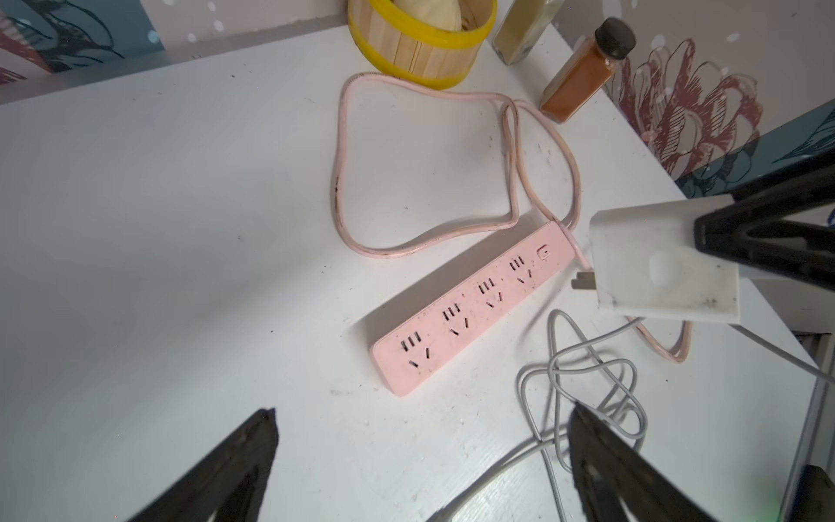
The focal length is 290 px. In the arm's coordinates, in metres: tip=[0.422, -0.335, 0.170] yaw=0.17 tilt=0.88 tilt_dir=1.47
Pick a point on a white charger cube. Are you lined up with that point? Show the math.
White charger cube: at (656, 278)
Spot straight below the gripper: (356, 394)
Gap right in the image ≈ 0.125 m
Gap up in the image ≈ 0.054 m
Image right, in the arm's axes = (cos(yaw), sin(yaw)) = (cos(0.17), sin(0.17)) = (0.986, 0.169)
Image up, in the arm's axes = (-sin(yaw), cos(yaw)) = (-0.169, 0.986)
Move = gap right × image right + gap up × image up = 0.125 × (0.986, 0.169) + 0.054 × (-0.169, 0.986) = (0.114, 0.074) m
New position = tip + move = (0.422, -0.335) + (0.114, 0.074) = (0.536, -0.261) m
Distance to move = √(0.114² + 0.074²) = 0.136 m
Lined up (within 0.02 m)? 0.136 ≥ 0.02, so no
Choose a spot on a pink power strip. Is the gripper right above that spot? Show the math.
Pink power strip: at (422, 345)
Spot straight below the gripper: (356, 394)
Gap right in the image ≈ 0.045 m
Gap up in the image ≈ 0.034 m
Image right, in the arm's axes = (cos(yaw), sin(yaw)) = (cos(0.17), sin(0.17)) = (0.986, 0.169)
Image up, in the arm's axes = (-sin(yaw), cos(yaw)) = (-0.169, 0.986)
Move = gap right × image right + gap up × image up = 0.045 × (0.986, 0.169) + 0.034 × (-0.169, 0.986) = (0.039, 0.041) m
New position = tip + move = (0.422, -0.335) + (0.039, 0.041) = (0.461, -0.294) m
Distance to move = √(0.039² + 0.041²) = 0.057 m
Lined up (within 0.02 m)? 0.057 ≥ 0.02, so no
